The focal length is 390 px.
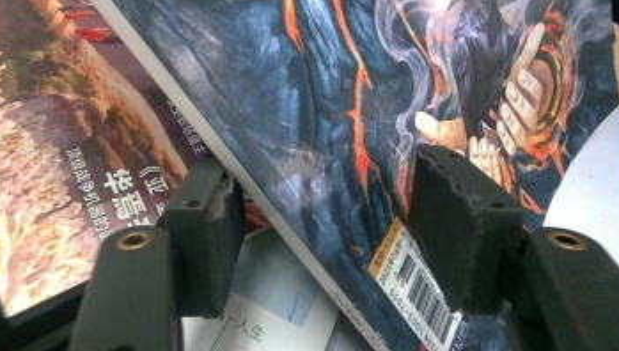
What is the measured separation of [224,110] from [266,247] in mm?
51

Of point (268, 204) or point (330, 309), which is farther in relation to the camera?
point (330, 309)

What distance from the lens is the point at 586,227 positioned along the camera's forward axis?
6.87 inches

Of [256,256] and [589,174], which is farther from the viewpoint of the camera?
[589,174]

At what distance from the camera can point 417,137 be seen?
108 millimetres

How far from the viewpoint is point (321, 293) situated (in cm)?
11.2

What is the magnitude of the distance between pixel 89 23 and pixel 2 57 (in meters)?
0.031

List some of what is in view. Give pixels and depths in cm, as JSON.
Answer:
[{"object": "barcode", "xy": [419, 291], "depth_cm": 10.0}]

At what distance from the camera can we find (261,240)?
0.114 meters

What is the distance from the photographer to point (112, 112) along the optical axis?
0.123m

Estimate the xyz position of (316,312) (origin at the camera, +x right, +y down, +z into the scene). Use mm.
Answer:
(2, 39, 109)

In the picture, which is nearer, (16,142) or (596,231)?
(16,142)

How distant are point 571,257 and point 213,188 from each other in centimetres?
6.3

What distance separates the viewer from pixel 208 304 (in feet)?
0.234

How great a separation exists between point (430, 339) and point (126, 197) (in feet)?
0.305

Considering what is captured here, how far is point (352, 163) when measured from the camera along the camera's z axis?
0.305 feet

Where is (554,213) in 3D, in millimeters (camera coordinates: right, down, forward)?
(110, 17, 174)

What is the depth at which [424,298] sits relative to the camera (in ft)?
0.330
